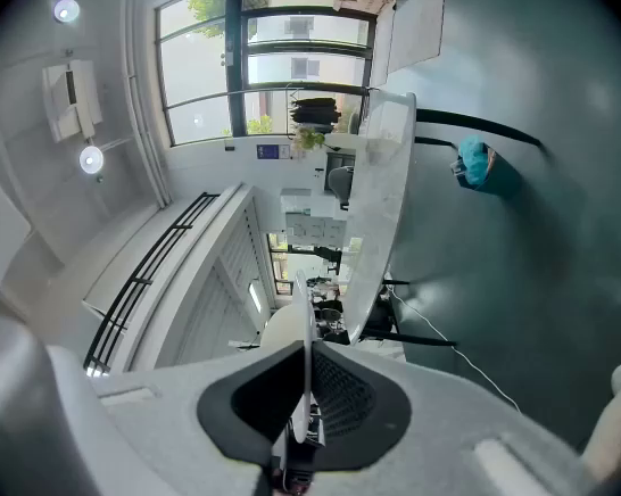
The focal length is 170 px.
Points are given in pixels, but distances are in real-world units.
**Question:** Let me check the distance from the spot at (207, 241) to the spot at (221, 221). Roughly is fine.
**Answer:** 0.5 metres

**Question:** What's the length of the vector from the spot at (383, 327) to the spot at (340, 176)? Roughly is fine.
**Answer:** 1.8 metres

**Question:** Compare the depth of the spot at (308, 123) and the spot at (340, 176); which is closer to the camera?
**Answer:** the spot at (340, 176)

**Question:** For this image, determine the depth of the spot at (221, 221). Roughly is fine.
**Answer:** 2.7 metres

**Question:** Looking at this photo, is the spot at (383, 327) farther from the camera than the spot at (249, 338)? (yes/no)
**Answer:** no

